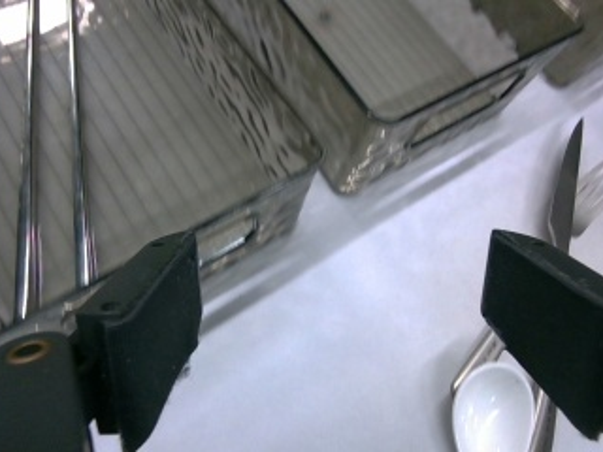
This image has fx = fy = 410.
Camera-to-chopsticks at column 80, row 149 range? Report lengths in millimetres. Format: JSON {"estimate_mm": 236}
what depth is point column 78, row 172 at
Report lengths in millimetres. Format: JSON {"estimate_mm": 231}
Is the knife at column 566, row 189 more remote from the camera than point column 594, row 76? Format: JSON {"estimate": false}
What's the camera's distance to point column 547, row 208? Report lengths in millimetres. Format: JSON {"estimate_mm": 267}
